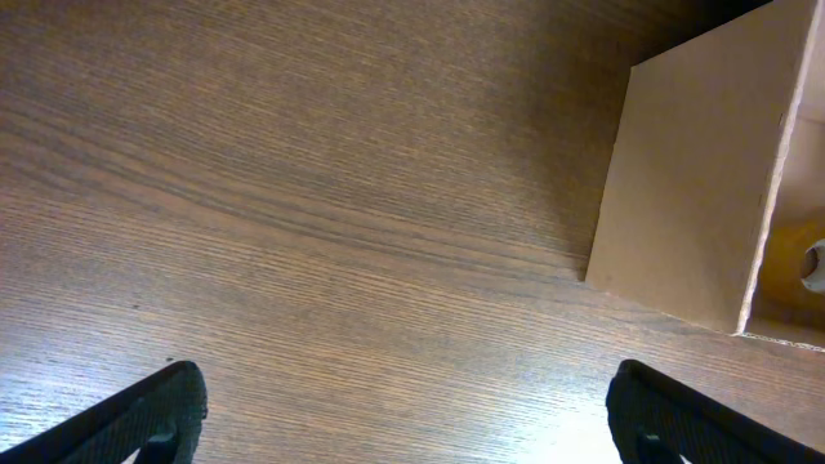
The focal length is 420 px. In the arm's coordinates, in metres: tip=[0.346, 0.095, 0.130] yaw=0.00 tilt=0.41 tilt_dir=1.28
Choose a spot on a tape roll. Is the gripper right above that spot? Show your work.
Tape roll: pixel (792, 276)
Going straight down, the gripper lands at: (380, 277)
Offset right in the image ≈ 0.265 m
Offset up in the image ≈ -0.003 m
Image right, in the arm's axes = (cos(yaw), sin(yaw)) = (cos(0.00), sin(0.00)) = (1.000, 0.000)
Image up, in the arm's axes = (-sin(yaw), cos(yaw)) = (0.000, 1.000)
Move = offset right × image right + offset up × image up = 0.265 × (1.000, 0.000) + (-0.003) × (0.000, 1.000) = (0.265, -0.003) m
New position = tip + move = (0.346, 0.095) + (0.265, -0.003) = (0.611, 0.092) m
Distance to move = √(0.265² + (-0.003)²) = 0.265 m
Lined up (within 0.02 m)? 0.265 ≥ 0.02, so no
